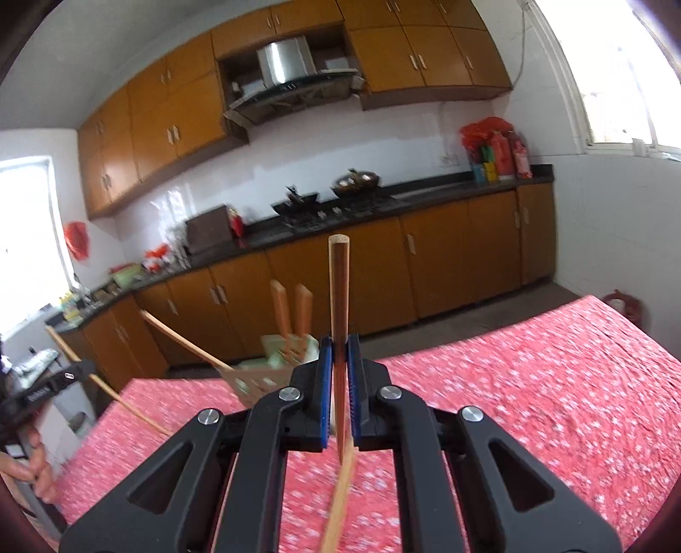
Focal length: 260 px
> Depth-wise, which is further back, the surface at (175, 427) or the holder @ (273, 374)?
the surface at (175, 427)
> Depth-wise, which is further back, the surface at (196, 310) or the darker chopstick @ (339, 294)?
the surface at (196, 310)
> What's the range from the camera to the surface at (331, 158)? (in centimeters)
172.3 centimeters
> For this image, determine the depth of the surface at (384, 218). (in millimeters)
1324 millimeters
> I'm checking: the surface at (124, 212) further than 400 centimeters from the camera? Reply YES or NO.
NO
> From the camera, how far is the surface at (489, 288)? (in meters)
1.461 meters
